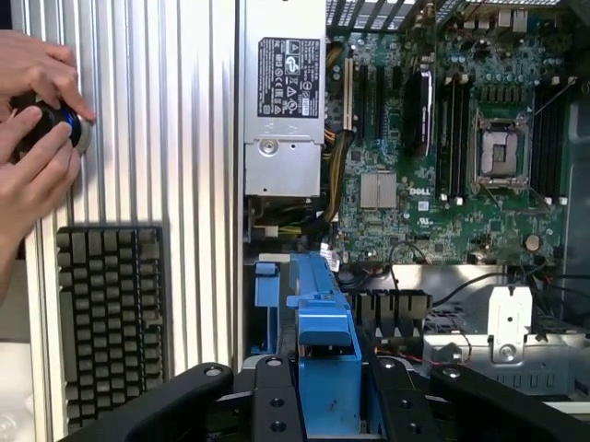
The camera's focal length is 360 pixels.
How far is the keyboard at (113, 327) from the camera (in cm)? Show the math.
Actual span: about 12.0 cm
Opposite edges: (62, 330), (163, 325)
Span in pixels = sqrt((163 - 62)^2 + (330 - 325)^2) = 101 px
Depth = focal length * actual span / span in pixels = 360 * 12.0 / 101 = 42.8 cm
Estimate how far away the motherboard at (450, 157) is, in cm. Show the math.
Actual span: about 29.5 cm
Opposite edges: (450, 25), (450, 263)
Span in pixels = 263 - 25 = 238 px
Depth = focal length * actual span / span in pixels = 360 * 29.5 / 238 = 44.6 cm
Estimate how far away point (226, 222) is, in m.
0.475
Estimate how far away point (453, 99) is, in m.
0.437
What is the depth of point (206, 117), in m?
0.464
